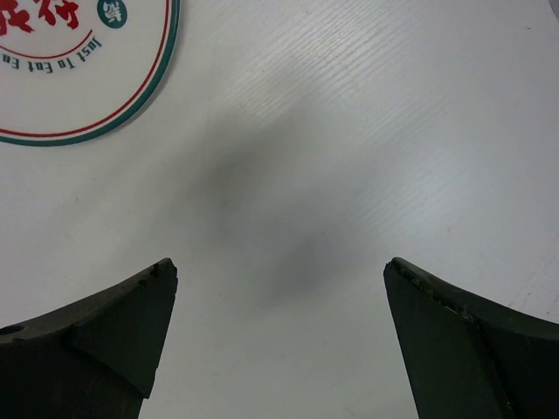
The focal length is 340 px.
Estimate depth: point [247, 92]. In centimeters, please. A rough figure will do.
approximately 23 centimetres
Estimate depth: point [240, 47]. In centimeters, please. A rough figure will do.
approximately 22 centimetres
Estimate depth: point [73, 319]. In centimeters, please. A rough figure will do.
approximately 8 centimetres
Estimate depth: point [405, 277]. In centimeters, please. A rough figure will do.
approximately 12 centimetres
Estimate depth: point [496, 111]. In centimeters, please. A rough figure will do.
approximately 23 centimetres
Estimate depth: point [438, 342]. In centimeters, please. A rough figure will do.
approximately 10 centimetres
